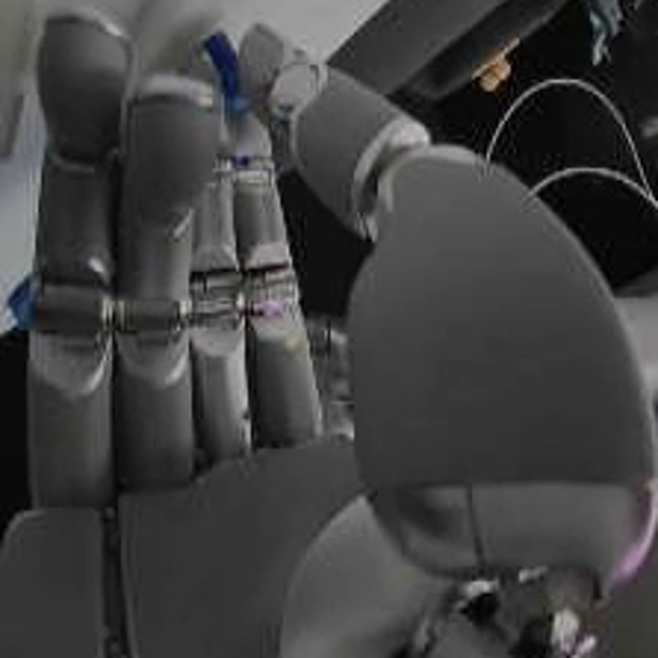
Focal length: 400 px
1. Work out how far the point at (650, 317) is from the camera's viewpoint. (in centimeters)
Approximately 33.1 centimeters
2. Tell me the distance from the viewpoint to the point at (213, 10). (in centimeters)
Approximately 9.7 centimeters
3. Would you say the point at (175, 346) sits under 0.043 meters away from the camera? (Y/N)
N
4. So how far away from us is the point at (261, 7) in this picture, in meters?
Approximately 0.112 meters
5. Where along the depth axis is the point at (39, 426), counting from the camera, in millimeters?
Approximately 72 millimeters
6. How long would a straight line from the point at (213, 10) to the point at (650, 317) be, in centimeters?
Approximately 43.7 centimeters
